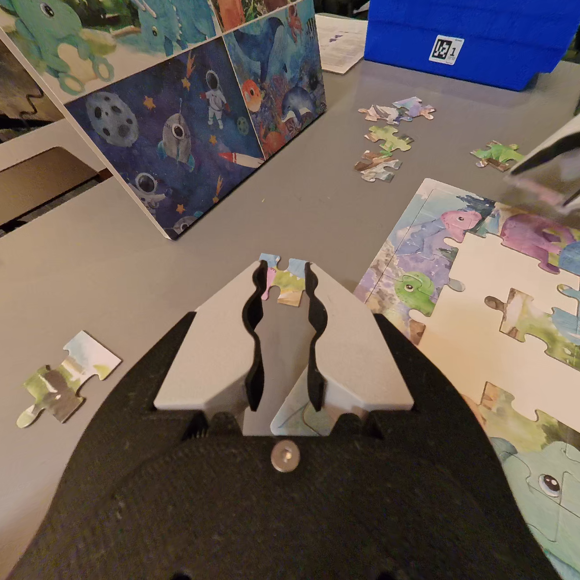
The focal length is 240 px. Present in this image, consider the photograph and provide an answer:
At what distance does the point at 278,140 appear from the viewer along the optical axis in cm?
29.9

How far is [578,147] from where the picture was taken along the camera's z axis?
201 millimetres

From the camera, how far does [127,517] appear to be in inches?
1.65

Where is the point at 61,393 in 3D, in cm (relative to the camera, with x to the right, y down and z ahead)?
(-15.6, 7.1, 16.6)

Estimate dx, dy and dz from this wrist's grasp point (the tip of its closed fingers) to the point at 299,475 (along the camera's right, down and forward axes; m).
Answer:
(0.002, 0.051, -0.105)

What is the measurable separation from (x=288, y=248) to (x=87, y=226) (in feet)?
0.669

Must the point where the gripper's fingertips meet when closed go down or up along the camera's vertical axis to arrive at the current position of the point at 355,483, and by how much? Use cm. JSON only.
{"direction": "down", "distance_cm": 5.1}

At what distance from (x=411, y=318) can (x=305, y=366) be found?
3.62 inches

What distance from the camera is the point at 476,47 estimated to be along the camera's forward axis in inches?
14.44

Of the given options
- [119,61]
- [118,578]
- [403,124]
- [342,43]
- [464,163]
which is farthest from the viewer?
[342,43]

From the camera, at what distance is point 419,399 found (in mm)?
65

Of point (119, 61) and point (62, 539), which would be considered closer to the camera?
point (62, 539)

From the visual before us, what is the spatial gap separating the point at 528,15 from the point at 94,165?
23.34 inches

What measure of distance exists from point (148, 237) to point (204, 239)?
0.055m

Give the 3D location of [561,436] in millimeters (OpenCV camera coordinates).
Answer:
(167, 90, 150)

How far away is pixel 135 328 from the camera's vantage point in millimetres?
190

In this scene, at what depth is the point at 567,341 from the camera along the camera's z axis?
18.0cm

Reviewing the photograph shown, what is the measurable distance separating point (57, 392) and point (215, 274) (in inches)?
5.28

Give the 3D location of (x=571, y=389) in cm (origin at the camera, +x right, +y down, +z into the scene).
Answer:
(18.9, 6.7, 16.3)

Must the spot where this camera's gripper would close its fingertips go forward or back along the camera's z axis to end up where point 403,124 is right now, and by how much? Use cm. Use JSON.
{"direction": "forward", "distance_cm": 18.5}

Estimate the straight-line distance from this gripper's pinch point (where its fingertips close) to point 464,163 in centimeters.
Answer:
28.4

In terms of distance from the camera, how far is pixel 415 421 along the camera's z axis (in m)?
0.060

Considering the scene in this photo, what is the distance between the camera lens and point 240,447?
5.2 centimetres

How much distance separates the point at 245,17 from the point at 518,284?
34.1cm

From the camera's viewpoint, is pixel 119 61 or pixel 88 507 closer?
pixel 88 507

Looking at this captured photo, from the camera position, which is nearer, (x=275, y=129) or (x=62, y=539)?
(x=62, y=539)

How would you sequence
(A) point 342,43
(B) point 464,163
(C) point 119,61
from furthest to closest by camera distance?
(A) point 342,43 > (B) point 464,163 > (C) point 119,61
